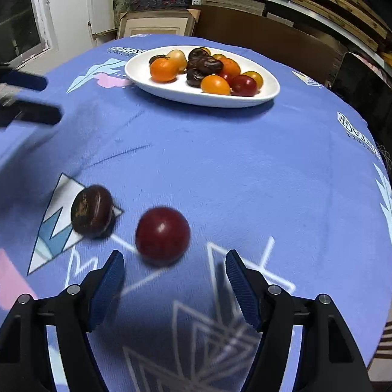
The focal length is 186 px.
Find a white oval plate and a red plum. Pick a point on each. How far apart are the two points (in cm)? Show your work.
White oval plate: at (141, 75), depth ≈ 25.1 cm
Red plum: at (162, 233), depth ≈ 11.3 cm
Offset in the image plane ≈ 23.9 cm
Depth offset = 25.1 - 11.3 = 13.8 cm
Total distance = √(offset in the image plane² + depth offset²) = √(23.9² + 13.8²) = 27.6 cm
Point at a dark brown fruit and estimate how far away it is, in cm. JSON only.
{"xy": [93, 211], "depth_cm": 12.3}
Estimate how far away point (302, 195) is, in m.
0.16
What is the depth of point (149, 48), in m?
0.37
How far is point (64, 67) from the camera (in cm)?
33.7
